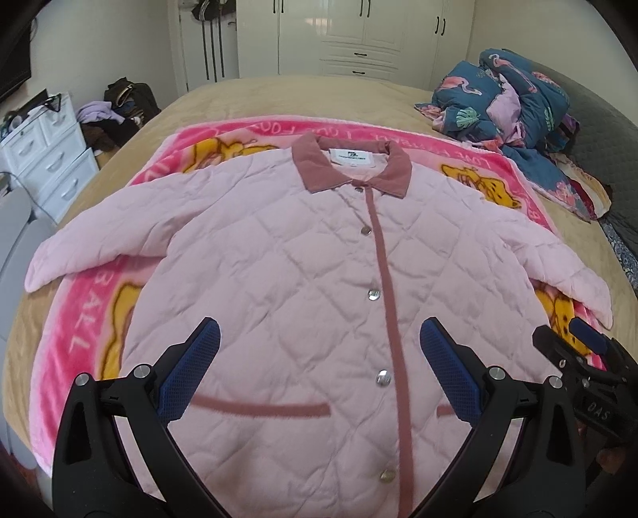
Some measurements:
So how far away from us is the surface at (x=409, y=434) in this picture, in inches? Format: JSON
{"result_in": 7}
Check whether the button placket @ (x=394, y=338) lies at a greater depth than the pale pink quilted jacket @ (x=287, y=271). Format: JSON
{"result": false}
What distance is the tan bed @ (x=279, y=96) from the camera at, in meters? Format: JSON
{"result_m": 0.89}
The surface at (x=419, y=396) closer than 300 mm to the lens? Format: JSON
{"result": true}
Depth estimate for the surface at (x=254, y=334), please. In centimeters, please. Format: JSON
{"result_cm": 23}
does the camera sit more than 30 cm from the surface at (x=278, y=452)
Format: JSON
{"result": false}
